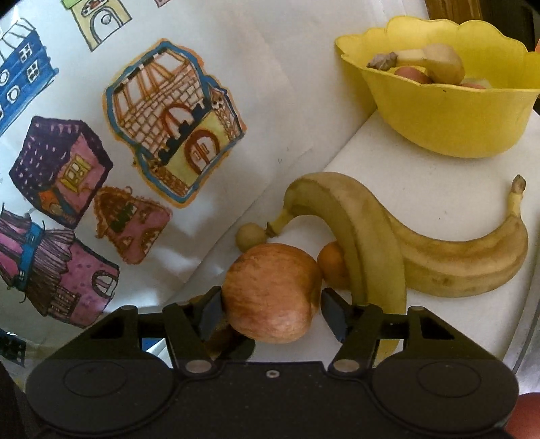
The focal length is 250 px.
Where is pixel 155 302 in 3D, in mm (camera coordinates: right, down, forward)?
(-95, 56, 184)

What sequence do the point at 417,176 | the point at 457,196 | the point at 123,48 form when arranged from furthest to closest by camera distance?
the point at 417,176 > the point at 457,196 > the point at 123,48

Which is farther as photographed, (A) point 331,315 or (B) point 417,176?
(B) point 417,176

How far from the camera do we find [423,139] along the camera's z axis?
0.184 m

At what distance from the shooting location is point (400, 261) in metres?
0.127

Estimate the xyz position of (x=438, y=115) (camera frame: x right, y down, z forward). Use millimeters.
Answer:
(121, -85, 140)

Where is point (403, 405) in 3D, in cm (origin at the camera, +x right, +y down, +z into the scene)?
(2.8, 3.6, 3.9)

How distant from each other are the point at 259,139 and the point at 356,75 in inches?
6.25

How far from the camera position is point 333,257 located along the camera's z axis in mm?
161

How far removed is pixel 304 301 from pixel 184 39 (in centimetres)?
17.9

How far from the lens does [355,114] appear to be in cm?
26.4

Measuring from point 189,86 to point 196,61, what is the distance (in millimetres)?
19

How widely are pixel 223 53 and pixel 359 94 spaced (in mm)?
180

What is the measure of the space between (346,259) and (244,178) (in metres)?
0.107

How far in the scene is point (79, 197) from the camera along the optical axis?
121mm

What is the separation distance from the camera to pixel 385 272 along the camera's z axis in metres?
0.124

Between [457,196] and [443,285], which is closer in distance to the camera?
[443,285]

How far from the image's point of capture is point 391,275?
124 millimetres

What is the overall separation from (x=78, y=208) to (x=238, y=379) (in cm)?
14.2

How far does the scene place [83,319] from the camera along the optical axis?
0.490 feet

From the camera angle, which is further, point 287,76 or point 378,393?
point 287,76

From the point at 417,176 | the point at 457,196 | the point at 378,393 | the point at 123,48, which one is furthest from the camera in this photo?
the point at 417,176

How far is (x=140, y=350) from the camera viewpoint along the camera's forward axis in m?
0.058
